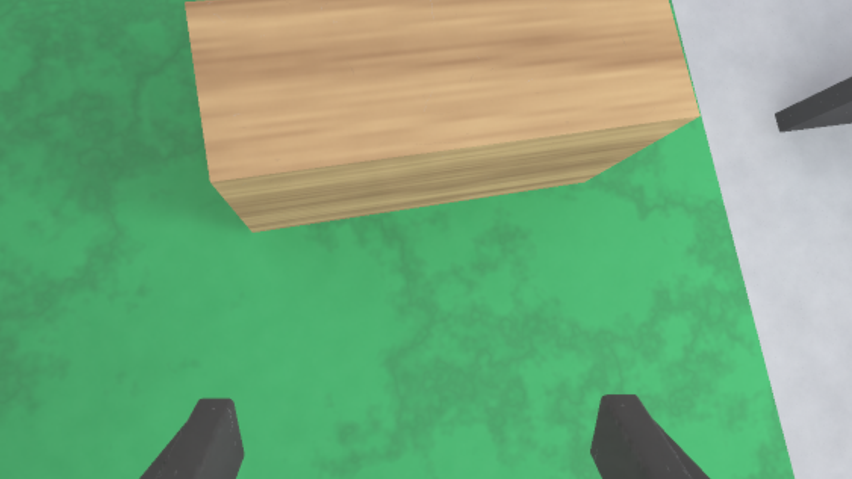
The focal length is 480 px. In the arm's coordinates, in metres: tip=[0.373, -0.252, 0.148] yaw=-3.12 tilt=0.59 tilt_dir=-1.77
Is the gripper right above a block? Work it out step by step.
Block: at (432, 89)
Spot straight below the gripper: (372, 374)
Error right in the image ~ 0.013 m
Error up in the image ~ 0.093 m
Image right, in the arm's axes = (cos(yaw), sin(yaw)) = (cos(-3.12), sin(-3.12)) = (-1.000, -0.022)
Image up, in the arm's axes = (-sin(yaw), cos(yaw)) = (0.022, -1.000)
Move = error right * image right + error up * image up = 0.013 * (-1.000, -0.022) + 0.093 * (0.022, -1.000) = (-0.011, -0.093) m
Target = tip + move = (0.373, -0.252) + (-0.011, -0.093) = (0.362, -0.345) m
Distance to move = sqrt((-0.011)**2 + (-0.093)**2) = 0.094 m
Lined up (within 0.02 m)? 0.094 >= 0.02, so no
